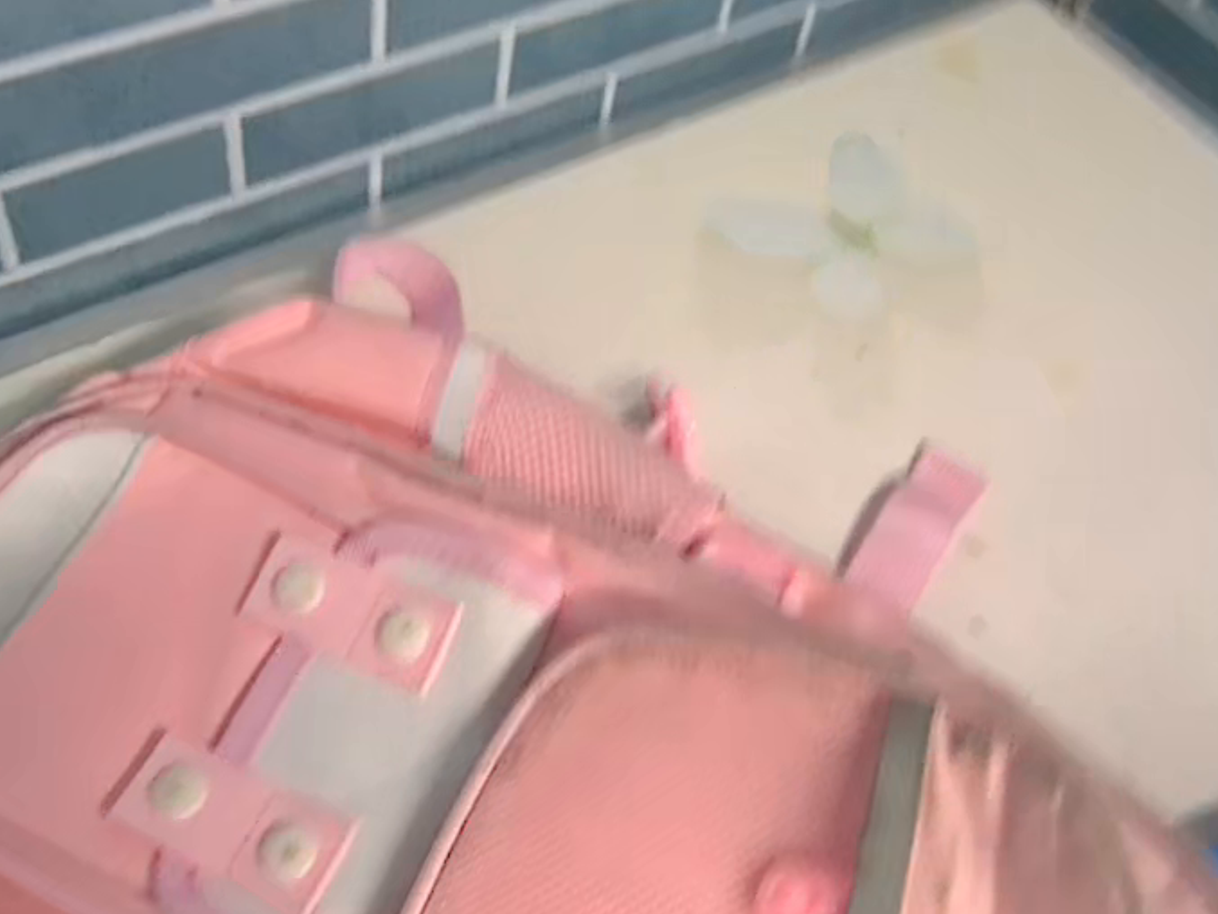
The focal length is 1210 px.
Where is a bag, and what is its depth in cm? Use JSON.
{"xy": [342, 819], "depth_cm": 31.1}
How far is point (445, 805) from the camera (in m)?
0.315
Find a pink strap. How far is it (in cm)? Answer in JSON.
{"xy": [389, 263], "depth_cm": 48.7}
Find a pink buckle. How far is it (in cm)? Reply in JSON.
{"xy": [330, 601], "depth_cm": 34.6}
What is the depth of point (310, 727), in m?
0.328
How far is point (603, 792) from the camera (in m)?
0.307
